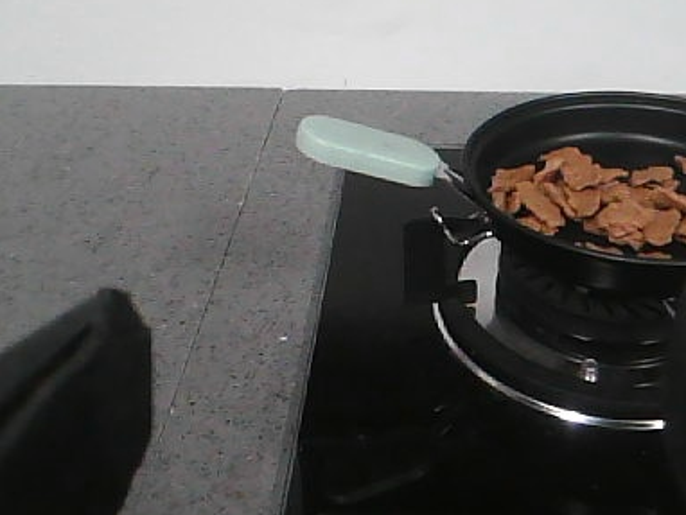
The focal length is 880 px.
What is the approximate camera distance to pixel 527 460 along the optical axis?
14.90 inches

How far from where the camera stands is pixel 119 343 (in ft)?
0.34

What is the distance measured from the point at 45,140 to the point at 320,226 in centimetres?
23.0

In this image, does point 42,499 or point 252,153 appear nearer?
point 42,499

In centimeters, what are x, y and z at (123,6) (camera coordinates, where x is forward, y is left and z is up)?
(67.4, 16.6, 19.1)

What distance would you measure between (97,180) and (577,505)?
0.38m

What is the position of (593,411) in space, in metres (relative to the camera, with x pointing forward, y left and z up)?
(0.389, -0.110, -0.068)

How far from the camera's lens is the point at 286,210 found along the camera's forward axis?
0.56 m

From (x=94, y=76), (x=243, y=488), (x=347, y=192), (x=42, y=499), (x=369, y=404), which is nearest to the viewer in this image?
(x=42, y=499)

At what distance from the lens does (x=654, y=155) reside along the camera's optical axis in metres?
0.46

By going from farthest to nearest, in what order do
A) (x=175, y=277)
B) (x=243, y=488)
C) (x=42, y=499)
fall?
(x=175, y=277) > (x=243, y=488) > (x=42, y=499)

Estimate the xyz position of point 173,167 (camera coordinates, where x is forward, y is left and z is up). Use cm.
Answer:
(60.6, 11.4, 6.1)

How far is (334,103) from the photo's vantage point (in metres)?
0.68

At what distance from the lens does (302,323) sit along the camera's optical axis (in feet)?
1.53

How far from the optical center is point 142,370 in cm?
11.1

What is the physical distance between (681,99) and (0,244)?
0.40 m

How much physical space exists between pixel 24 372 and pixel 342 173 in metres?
0.51

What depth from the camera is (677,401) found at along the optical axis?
0.11 metres

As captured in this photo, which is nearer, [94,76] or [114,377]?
[114,377]

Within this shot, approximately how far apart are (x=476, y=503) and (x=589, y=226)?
13.4 centimetres

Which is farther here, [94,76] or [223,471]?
[94,76]

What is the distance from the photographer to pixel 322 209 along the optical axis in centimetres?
55.7

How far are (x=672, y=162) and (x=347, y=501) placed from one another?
241 mm
